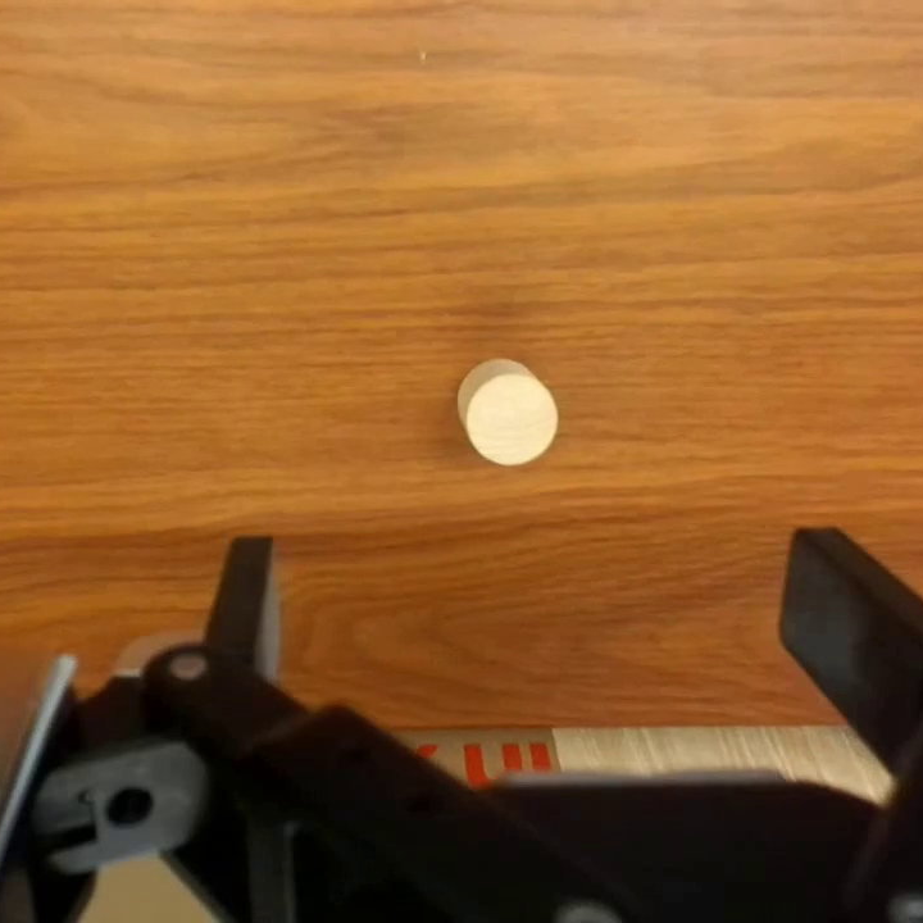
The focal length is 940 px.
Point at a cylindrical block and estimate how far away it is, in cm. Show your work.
Pixel: (512, 419)
Edge pixels: (465, 432), (549, 390)
Span in the image = √((549 - 465)² + (432 - 390)²) = 94 px
Physical span ≈ 3.0 cm
Distance from the camera = focal length · physical span / span in the image = 940 · 3.0 / 94 = 30.0 cm
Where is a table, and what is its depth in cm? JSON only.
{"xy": [4, 386], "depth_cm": 33.8}
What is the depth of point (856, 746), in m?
0.368
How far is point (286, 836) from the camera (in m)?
0.094
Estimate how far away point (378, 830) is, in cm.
8.3
